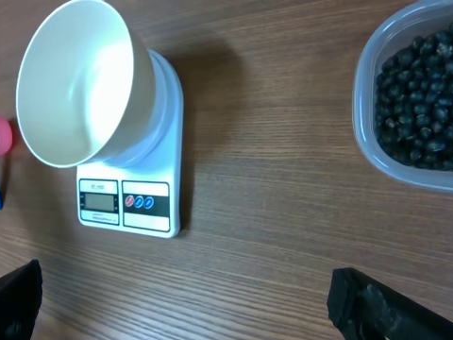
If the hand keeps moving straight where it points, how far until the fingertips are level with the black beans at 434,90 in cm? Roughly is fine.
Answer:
13 cm
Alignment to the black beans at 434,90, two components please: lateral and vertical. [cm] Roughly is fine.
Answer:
right 16 cm, up 4 cm
